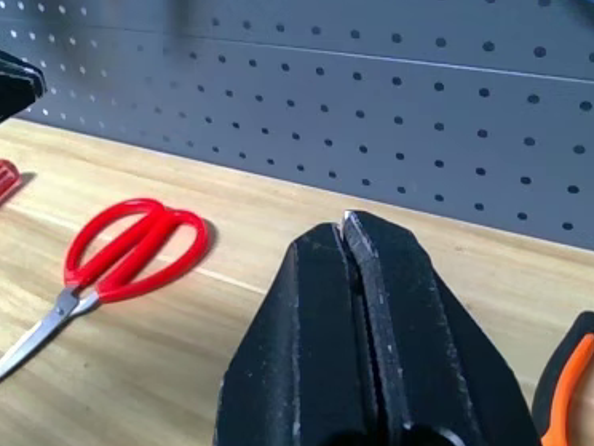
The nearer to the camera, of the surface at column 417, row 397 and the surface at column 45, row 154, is the surface at column 417, row 397.
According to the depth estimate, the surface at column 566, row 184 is 33.0 centimeters from the camera.
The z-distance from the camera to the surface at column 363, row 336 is 7.2 centimeters.
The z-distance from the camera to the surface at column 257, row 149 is 44.3 centimeters.
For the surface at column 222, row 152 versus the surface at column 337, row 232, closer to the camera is the surface at column 337, row 232.
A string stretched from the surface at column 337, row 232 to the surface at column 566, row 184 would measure 27.3 centimeters.
